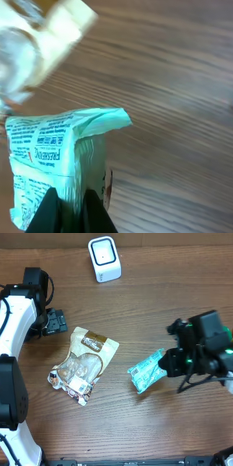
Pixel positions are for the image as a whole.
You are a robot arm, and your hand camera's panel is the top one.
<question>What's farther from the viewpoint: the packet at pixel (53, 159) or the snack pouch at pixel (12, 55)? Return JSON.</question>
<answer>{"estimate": "snack pouch"}</answer>
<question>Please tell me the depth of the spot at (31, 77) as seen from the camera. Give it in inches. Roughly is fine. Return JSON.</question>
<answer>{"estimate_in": 12}</answer>
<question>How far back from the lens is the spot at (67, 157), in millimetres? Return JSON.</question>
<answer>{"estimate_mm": 81}</answer>
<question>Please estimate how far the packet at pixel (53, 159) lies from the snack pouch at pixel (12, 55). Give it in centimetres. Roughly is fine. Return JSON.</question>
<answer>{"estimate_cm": 25}</answer>
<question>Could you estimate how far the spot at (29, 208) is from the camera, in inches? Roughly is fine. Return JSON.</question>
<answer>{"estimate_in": 4}</answer>
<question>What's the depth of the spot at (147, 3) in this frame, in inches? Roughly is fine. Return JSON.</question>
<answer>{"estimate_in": 10}</answer>
